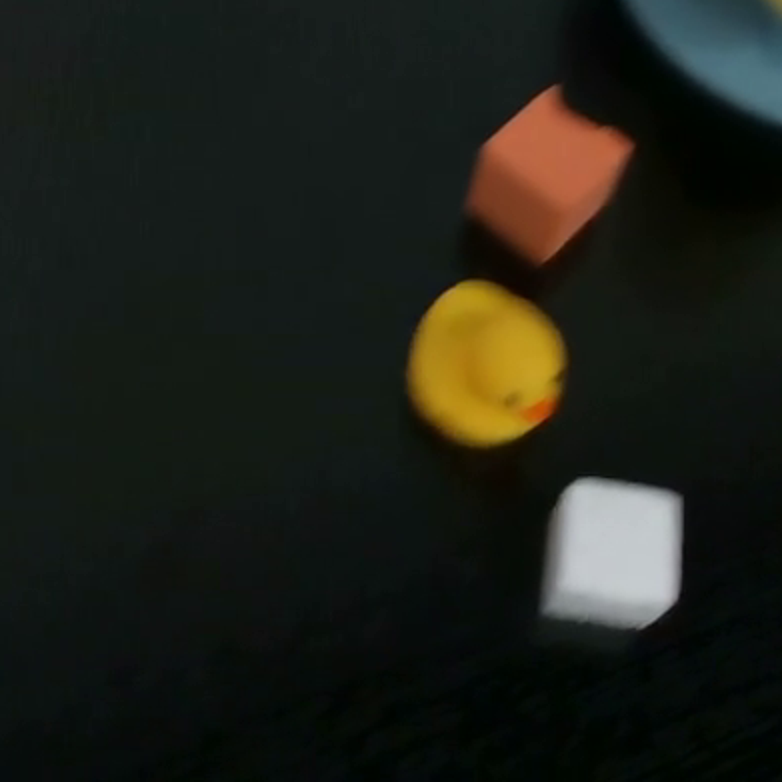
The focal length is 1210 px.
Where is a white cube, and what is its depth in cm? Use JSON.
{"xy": [611, 577], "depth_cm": 38.8}
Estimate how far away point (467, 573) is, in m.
0.406
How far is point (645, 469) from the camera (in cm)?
44.2
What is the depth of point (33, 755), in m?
0.351
